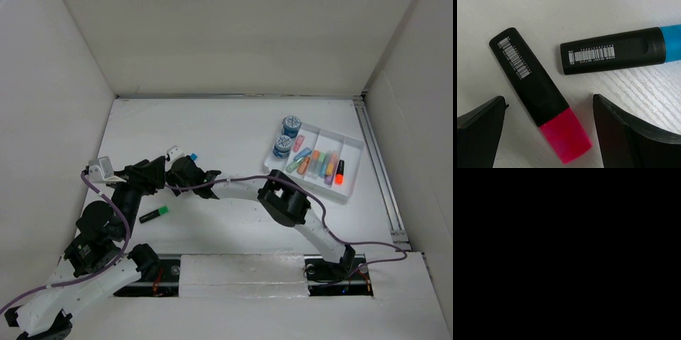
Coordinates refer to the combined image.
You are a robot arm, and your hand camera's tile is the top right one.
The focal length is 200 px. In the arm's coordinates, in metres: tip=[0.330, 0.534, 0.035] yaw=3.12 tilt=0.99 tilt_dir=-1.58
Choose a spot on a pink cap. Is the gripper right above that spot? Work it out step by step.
Pink cap: pixel (566, 136)
Going straight down, the gripper lands at: (548, 99)
Error right in the image ≈ 0.013 m
Error up in the image ≈ -0.025 m
Image right, in the arm's axes = (cos(yaw), sin(yaw)) = (cos(3.12), sin(3.12)) = (-1.000, 0.022)
Image up, in the arm's axes = (-sin(yaw), cos(yaw)) = (-0.022, -1.000)
Move = error right × image right + error up × image up = 0.013 × (-1.000, 0.022) + (-0.025) × (-0.022, -1.000) = (-0.012, 0.025) m
Target = tip + move = (0.330, 0.534) + (-0.012, 0.025) = (0.318, 0.559) m
Distance to move = √((-0.012)² + 0.025²) = 0.028 m
Lined up (within 0.02 m)? 0.028 ≥ 0.02, so no
